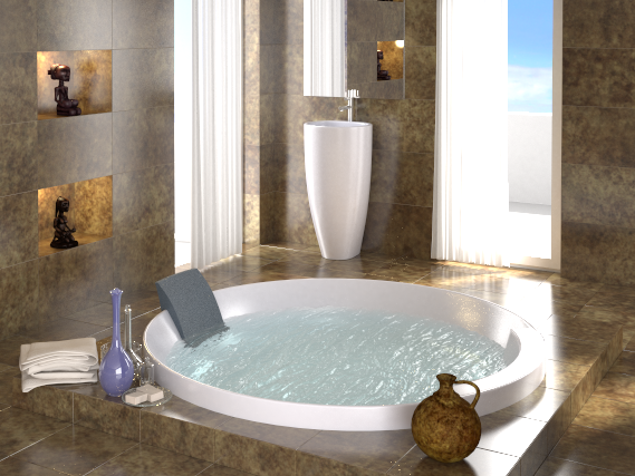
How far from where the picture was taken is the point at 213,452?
3.63 meters

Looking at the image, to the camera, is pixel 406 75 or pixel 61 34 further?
pixel 406 75

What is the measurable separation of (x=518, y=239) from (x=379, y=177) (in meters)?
1.36

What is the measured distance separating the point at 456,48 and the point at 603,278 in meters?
1.66

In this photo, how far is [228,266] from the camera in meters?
6.37

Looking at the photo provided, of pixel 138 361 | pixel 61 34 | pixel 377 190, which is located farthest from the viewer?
pixel 377 190

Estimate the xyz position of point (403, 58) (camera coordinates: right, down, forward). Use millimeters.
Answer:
(579, -1196, 6394)

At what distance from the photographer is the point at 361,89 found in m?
6.59

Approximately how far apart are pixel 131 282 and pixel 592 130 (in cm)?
291

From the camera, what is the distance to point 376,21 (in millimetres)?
6433

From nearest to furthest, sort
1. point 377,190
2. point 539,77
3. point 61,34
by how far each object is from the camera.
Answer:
point 61,34 < point 377,190 < point 539,77

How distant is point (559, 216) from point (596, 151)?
0.52m

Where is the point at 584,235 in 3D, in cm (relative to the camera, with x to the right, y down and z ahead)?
(163, -3, 608)

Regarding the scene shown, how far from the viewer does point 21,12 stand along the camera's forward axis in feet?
15.3

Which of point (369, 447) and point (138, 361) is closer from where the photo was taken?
point (369, 447)

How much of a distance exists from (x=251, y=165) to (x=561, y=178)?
215 cm

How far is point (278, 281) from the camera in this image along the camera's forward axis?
5.23 metres

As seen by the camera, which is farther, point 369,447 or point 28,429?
point 28,429

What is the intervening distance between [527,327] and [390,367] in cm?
68

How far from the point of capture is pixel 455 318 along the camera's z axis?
4994mm

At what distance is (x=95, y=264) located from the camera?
545 centimetres

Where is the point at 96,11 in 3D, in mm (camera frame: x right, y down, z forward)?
(-1221, -1237, 5160)

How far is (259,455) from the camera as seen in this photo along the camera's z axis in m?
3.53
